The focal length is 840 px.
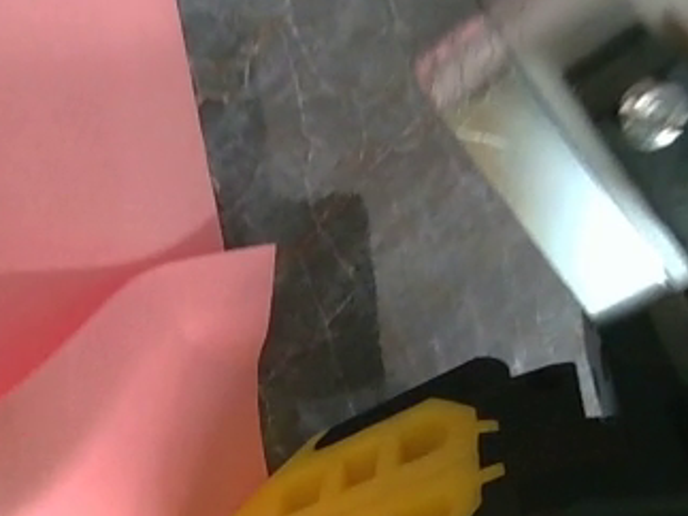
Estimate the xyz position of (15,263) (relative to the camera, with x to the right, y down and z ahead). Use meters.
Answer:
(-0.045, 0.001, 0.112)

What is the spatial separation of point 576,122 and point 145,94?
6.3 centimetres

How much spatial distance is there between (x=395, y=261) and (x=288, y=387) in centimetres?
3.4

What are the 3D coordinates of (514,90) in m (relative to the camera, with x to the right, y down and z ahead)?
(0.016, -0.016, 0.085)

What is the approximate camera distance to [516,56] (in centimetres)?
8.3

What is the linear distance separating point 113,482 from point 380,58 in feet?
0.286

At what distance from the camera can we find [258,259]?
14.3 cm

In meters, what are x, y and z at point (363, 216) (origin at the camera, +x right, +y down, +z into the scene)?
(0.003, -0.008, 0.160)

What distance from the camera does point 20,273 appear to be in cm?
11.2

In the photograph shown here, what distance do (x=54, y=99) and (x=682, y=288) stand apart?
0.080 meters

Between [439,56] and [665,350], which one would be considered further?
[665,350]

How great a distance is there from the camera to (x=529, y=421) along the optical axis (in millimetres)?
129

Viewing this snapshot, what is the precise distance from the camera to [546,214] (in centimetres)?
9.0

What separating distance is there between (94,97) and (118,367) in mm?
41

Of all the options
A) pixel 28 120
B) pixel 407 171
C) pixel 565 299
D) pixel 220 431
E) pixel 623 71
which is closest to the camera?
pixel 623 71

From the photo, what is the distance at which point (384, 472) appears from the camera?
0.137 meters

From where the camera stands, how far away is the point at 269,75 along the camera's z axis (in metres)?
0.137

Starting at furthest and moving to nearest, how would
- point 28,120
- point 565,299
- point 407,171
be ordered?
point 565,299 → point 407,171 → point 28,120

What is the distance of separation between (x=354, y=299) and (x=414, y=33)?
5.0cm

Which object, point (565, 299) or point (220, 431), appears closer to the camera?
point (220, 431)

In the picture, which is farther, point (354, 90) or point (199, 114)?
point (354, 90)

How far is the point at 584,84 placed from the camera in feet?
0.274

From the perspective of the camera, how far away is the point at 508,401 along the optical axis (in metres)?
0.136
